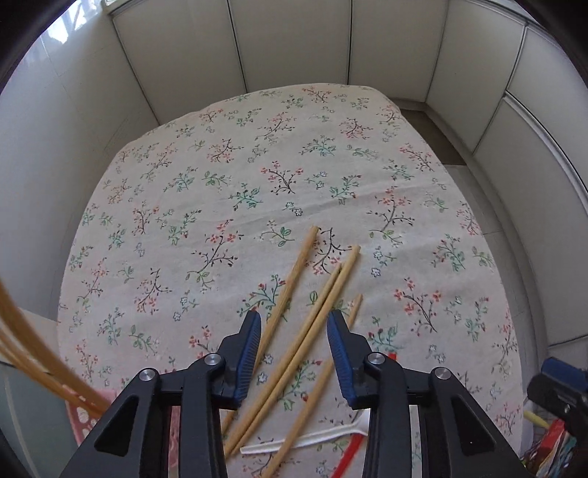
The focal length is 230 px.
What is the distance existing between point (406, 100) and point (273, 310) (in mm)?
1097

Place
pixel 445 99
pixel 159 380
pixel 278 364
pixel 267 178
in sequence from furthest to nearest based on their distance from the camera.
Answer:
pixel 445 99, pixel 267 178, pixel 278 364, pixel 159 380

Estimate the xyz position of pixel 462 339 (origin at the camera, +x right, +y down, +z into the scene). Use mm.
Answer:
(171, 83, 174)

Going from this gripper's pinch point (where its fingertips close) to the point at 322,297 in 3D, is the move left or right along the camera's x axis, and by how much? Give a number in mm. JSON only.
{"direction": "right", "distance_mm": 25}

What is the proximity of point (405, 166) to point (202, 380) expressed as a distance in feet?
1.044

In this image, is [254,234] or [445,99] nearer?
[254,234]

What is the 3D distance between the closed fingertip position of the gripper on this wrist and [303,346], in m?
0.066

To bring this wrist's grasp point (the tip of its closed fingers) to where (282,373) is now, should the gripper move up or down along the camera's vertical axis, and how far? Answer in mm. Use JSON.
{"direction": "down", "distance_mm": 64}

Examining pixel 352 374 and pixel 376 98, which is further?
pixel 376 98

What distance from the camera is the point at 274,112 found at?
0.319 metres

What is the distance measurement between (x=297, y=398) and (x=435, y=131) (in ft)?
3.636

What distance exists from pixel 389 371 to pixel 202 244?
0.224 m

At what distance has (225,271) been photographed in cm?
22.1

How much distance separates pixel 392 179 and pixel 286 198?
0.137 metres

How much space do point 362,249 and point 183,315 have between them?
0.631 ft

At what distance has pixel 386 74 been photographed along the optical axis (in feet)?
2.092

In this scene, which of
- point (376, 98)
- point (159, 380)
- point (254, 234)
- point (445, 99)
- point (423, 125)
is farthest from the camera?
point (423, 125)

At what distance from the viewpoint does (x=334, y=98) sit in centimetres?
33.0

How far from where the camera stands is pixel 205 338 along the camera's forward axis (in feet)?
0.633

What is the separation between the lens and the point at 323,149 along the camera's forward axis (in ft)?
0.924

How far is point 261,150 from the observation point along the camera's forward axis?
0.287m

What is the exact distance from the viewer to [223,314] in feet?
0.661

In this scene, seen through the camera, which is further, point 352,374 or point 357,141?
point 357,141

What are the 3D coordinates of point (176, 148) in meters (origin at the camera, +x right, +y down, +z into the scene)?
(-0.197, -0.183, 0.307)

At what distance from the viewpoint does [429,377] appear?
0.066 meters

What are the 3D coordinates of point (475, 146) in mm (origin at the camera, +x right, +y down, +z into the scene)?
(671, -418, 563)

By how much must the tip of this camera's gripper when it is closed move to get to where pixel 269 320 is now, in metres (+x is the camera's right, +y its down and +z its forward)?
(-0.022, 0.021, 0.066)
